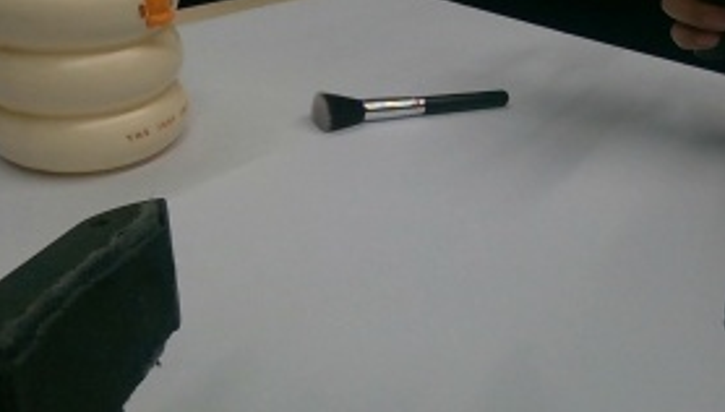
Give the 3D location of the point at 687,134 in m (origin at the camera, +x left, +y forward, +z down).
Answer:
(-0.240, 0.399, -0.053)

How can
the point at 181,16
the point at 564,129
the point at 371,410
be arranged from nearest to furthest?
the point at 371,410 < the point at 564,129 < the point at 181,16

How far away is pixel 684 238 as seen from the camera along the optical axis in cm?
29.4

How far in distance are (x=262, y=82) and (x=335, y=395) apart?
271 millimetres

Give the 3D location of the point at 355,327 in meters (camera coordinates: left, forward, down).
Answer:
(0.002, 0.231, 0.049)

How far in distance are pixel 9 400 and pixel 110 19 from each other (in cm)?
24.4

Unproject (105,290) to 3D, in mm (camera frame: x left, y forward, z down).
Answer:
(30, 69, 10)

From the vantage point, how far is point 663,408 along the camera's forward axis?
206mm

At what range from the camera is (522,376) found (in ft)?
0.706

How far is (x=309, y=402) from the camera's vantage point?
0.201m

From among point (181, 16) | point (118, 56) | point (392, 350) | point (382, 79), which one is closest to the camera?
point (392, 350)

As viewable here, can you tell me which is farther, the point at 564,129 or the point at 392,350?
the point at 564,129

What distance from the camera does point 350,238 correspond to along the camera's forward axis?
0.905 feet

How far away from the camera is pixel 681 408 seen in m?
0.206

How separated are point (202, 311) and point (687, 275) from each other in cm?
22.7

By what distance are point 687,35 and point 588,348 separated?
9.96 inches

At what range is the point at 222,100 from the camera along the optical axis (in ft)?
1.268

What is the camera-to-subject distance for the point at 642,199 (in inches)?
12.72

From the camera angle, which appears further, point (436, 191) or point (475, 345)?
point (436, 191)

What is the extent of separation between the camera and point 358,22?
1.801ft

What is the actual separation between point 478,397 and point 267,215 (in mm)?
137

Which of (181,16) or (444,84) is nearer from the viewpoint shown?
(444,84)

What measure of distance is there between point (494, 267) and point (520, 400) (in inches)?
2.88
